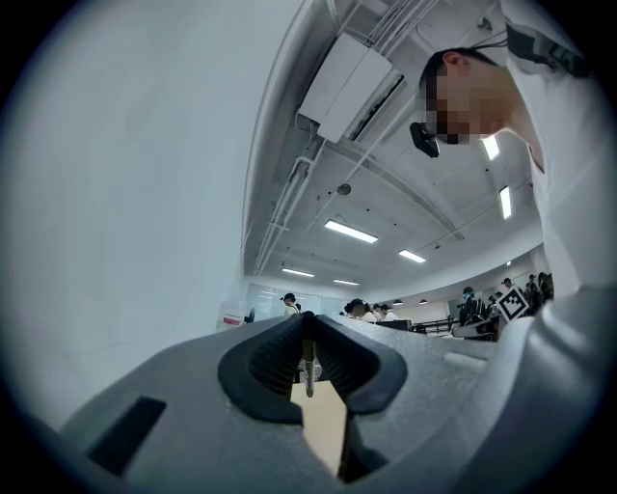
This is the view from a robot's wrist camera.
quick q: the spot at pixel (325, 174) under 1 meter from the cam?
No
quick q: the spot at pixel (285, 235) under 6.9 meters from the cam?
Yes
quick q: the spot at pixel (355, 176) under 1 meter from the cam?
No
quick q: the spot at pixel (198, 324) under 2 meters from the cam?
Yes
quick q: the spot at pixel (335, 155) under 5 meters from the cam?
Yes
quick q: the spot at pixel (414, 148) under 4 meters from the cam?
Yes
